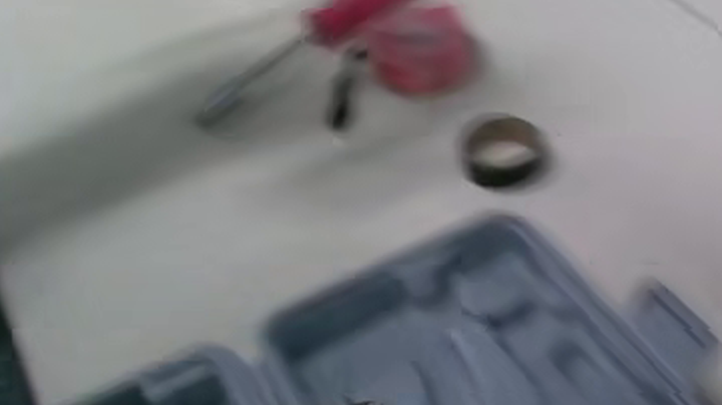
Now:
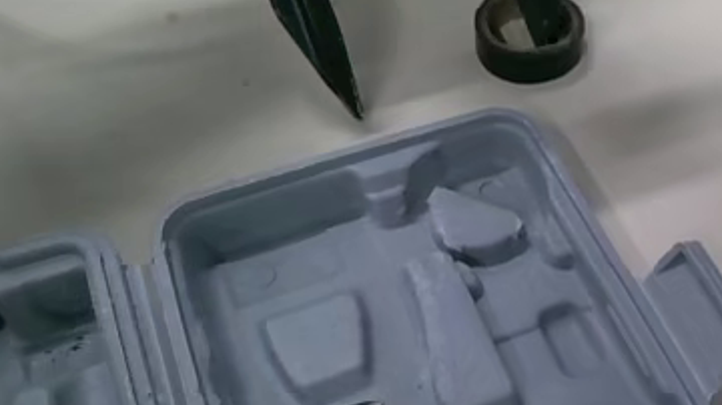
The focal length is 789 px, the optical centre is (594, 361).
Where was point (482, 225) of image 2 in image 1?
[496, 295]
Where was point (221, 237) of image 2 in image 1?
[304, 336]
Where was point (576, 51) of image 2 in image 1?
[542, 160]
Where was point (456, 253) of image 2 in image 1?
[482, 319]
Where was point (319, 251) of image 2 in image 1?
[379, 335]
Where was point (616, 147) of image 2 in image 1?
[585, 225]
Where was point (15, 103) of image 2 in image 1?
[120, 265]
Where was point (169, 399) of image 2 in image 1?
out of view
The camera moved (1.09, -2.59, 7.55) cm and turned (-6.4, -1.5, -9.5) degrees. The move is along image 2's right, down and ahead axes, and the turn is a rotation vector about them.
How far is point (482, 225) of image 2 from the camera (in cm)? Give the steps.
Match in image 1: (496, 295)
Lens distortion: small
With the camera's turn undone = (496, 295) rotated by (6.4, 1.5, 9.5) degrees = (535, 192)
Shift in x = 535 - 482 = 53 px
Pixels from centre = 535 - 594 = -59 px
Depth = (focal length * move right - pixels from centre * move ahead) / shift = (789 * 1.09 - (-59) * 7.55) / 53 = (860.01 - (-445.45)) / 53 = 1305.46 / 53 = 24.6 cm
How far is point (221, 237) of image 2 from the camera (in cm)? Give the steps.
Match in image 1: (304, 336)
Lens distortion: small
With the camera's turn undone = (304, 336) rotated by (6.4, 1.5, 9.5) degrees = (339, 202)
Shift in x = 339 - 221 = 118 px
Pixels from centre = 339 - 594 = -255 px
Depth = (focal length * move right - pixels from centre * move ahead) / shift = (789 * 1.09 - (-255) * 7.55) / 118 = (860.01 - (-1925.25)) / 118 = 2785.26 / 118 = 23.6 cm
